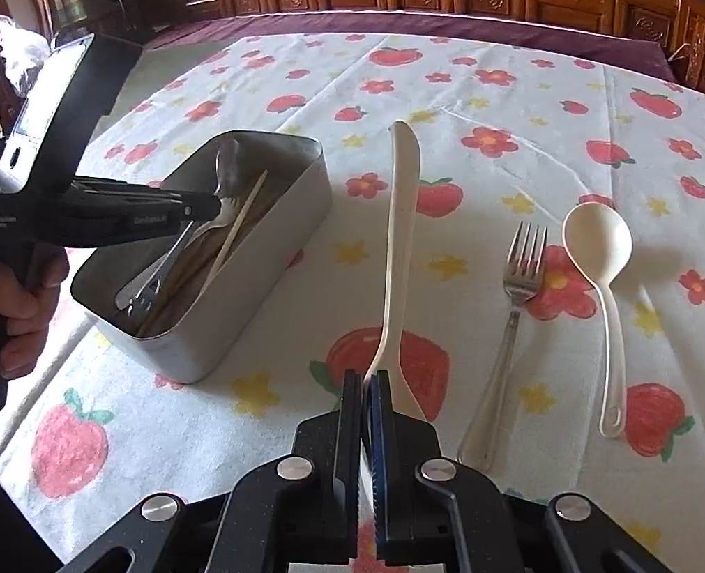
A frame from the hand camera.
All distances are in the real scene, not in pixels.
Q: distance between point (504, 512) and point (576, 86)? Approximately 0.57 meters.
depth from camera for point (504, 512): Approximately 0.07 meters.
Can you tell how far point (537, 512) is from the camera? Approximately 0.07 meters.
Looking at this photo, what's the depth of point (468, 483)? Approximately 0.07 meters.
